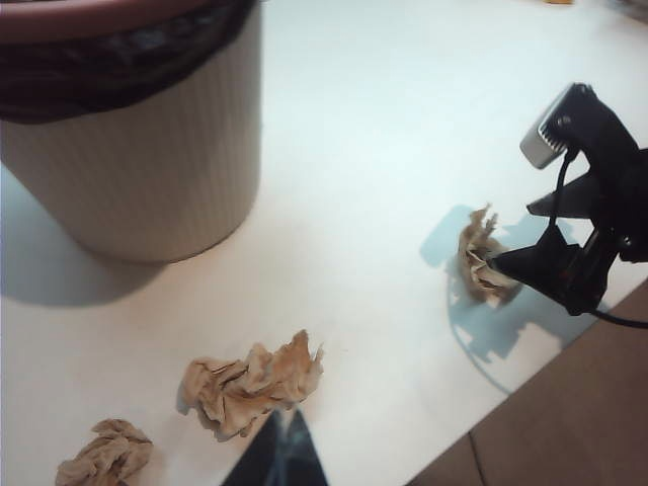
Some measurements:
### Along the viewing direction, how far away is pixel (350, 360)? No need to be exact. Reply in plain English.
Roughly 38 centimeters.

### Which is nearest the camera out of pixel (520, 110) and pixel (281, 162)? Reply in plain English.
pixel (281, 162)

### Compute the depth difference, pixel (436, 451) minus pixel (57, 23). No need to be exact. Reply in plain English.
About 17 centimeters.

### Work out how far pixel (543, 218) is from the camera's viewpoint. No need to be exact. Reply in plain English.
Pixel (543, 218) sits about 47 centimeters away.

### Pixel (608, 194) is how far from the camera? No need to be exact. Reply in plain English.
Its depth is about 30 centimeters.

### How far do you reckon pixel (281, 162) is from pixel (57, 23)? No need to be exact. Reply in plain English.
Around 31 centimeters, point to point.

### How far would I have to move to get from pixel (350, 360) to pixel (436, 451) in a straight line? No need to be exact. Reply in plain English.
Close to 9 centimeters.

